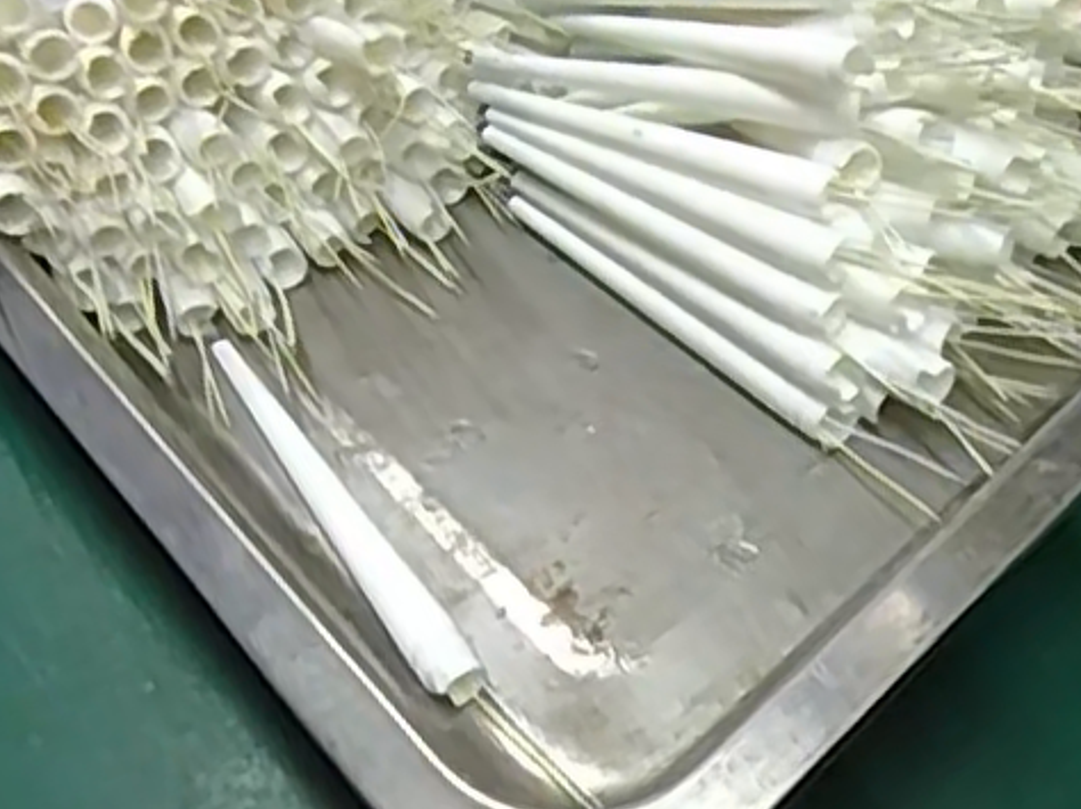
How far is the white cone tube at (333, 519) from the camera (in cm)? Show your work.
Endpoints: (227, 340), (469, 703)
True size ≈ 9.4 cm
Size in the image = √((469 − 227)² + (703 − 340)²) = 436 px
Focal length ≈ 1280 px
Distance = focal length × true size ÷ size in the image = 1280 × 9.4 ÷ 436 = 27.6 cm
